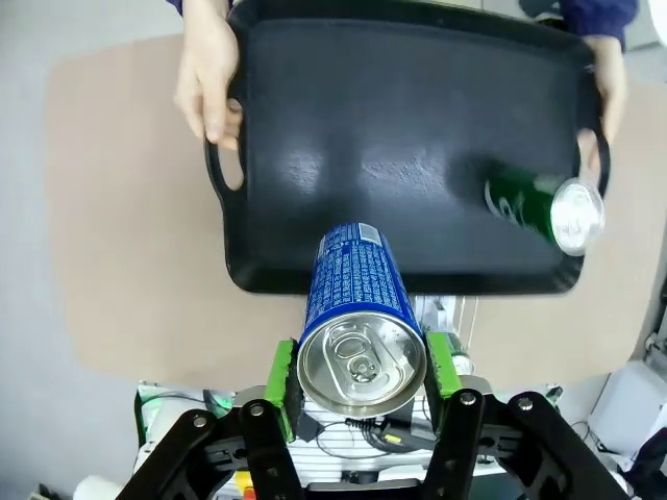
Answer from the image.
Input: The blue can at [354, 314] vs the spot at [29, 378], which is nearer the lens?
Output: Should be the blue can at [354, 314].
Input: Given 20 centimeters, is the spot at [463, 185] nearer the camera than that?
Output: No
Input: closest to cam between the spot at [441, 405] and the spot at [406, 460]?
Output: The spot at [441, 405], I think.
Input: Which is further into the scene, the spot at [584, 226] or the spot at [38, 378]?
Output: The more distant is the spot at [38, 378].
Input: For this image, determine the depth of the spot at [194, 436].
Output: Depth: 10.2 centimeters.
Input: what's the real distance the blue can at [354, 314] to the spot at [441, 405]
Output: approx 4.6 centimeters
